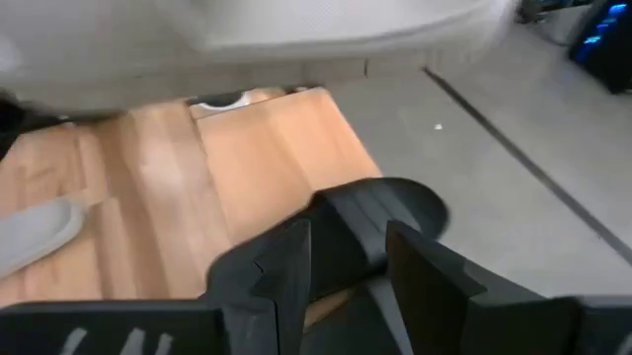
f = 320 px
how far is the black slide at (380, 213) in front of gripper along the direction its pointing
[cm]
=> 18.7 centimetres.
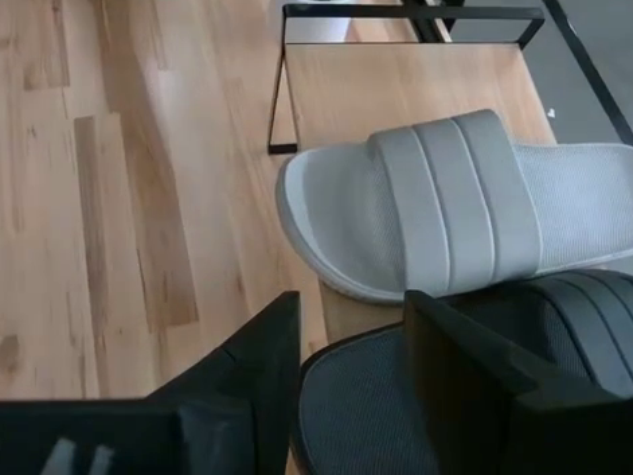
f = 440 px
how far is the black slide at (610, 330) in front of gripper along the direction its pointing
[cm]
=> 9.6 centimetres.
